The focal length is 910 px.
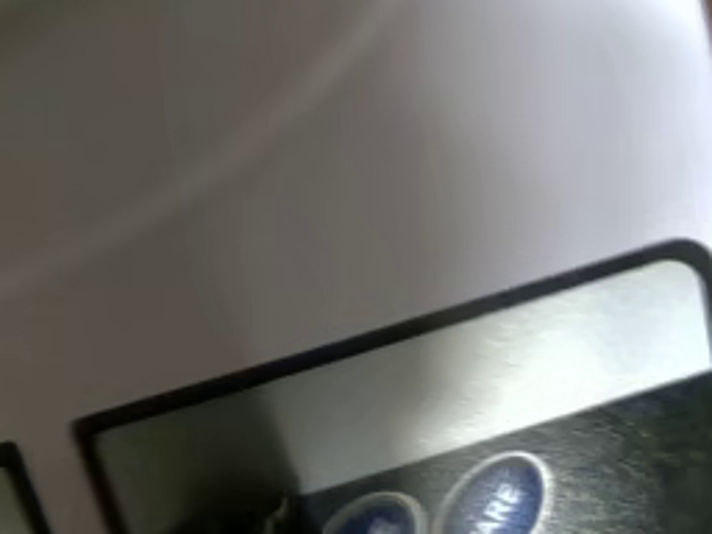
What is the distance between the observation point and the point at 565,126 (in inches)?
3.64

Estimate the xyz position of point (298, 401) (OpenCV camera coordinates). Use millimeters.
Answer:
(-6, 14, 91)

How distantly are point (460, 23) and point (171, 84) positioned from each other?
0.029 metres

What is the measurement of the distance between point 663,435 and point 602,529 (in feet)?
0.040

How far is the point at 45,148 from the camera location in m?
0.083

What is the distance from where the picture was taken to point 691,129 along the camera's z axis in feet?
0.311

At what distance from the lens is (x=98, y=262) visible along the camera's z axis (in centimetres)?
8.5

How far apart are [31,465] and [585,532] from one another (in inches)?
2.34

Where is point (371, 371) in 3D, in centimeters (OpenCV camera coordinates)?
(0.1, 1.0, 9.2)

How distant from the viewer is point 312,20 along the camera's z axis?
0.087 meters

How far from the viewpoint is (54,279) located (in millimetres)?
85

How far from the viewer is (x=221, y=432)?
9.0 cm

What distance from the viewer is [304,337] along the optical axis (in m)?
0.090

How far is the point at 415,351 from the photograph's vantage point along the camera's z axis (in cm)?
9.3

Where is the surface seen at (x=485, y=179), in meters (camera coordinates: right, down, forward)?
(0.012, -0.009, 0.092)

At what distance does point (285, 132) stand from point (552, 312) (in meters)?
0.033
